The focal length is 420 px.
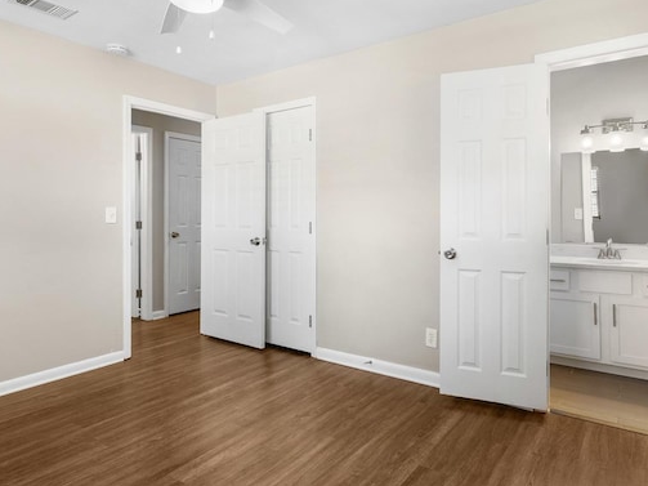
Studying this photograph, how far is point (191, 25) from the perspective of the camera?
9.78ft

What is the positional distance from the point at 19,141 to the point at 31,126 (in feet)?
0.44

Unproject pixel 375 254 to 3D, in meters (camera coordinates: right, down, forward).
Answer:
(0.42, 0.09, 3.29)

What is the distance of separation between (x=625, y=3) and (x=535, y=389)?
90.6 inches

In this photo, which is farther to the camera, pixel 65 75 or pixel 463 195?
pixel 65 75

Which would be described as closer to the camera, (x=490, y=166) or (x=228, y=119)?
(x=490, y=166)

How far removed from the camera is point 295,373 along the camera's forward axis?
3.27 meters

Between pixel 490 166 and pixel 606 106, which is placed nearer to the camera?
pixel 490 166

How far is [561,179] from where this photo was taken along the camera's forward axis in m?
3.77

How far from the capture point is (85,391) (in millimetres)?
3028

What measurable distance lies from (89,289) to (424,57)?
10.4 ft

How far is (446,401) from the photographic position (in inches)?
106

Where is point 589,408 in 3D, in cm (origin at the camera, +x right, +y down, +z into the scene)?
(170, 106, 258)

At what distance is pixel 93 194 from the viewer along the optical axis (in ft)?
11.4

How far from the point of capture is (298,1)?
2.61 meters

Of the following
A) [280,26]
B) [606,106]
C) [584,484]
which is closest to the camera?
[584,484]

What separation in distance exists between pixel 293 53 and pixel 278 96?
0.50 meters

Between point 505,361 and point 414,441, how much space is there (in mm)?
810

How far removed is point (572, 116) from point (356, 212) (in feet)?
7.33

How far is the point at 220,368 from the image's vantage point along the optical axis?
341 centimetres

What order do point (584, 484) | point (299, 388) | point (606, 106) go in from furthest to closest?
point (606, 106) → point (299, 388) → point (584, 484)

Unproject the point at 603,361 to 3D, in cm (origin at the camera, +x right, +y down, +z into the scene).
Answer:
(216, 92, 311)

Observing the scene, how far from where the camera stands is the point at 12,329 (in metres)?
3.08
